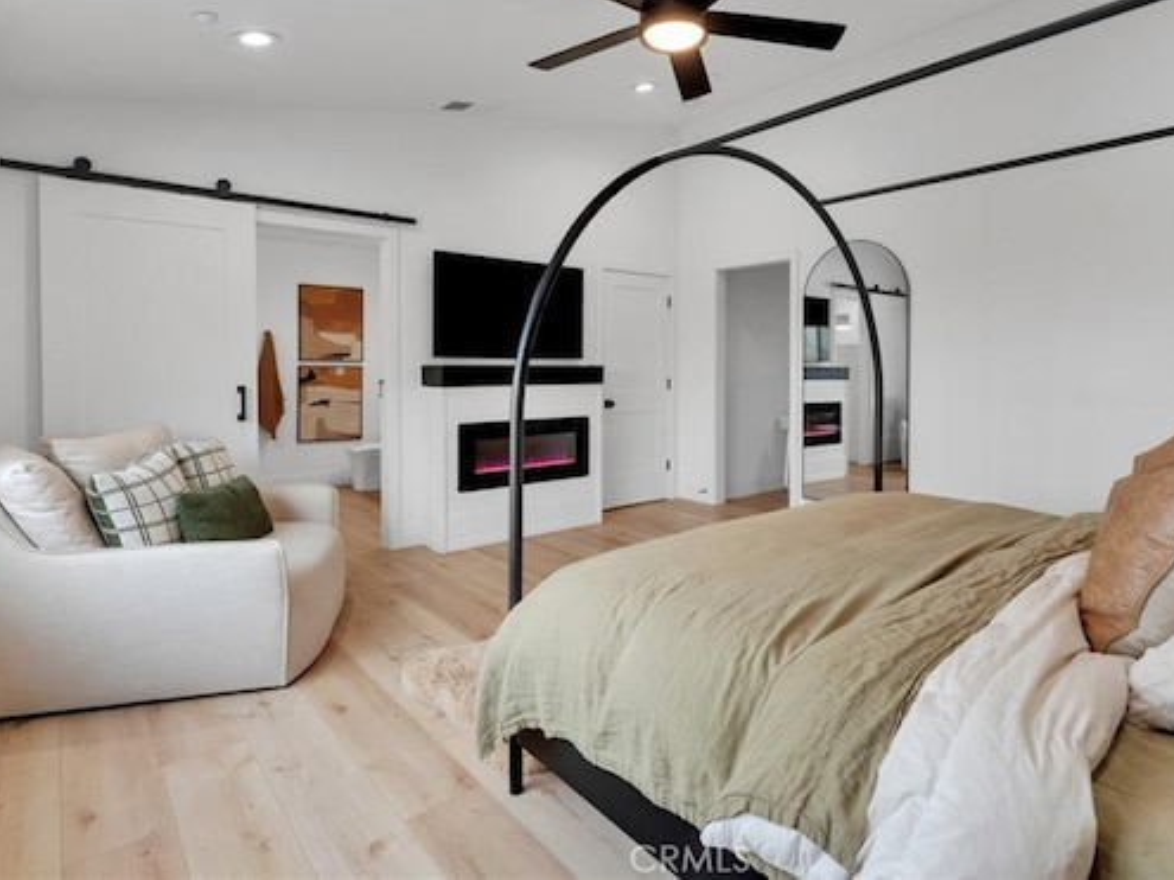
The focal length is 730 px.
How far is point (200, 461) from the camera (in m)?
3.326
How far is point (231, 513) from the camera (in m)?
2.986
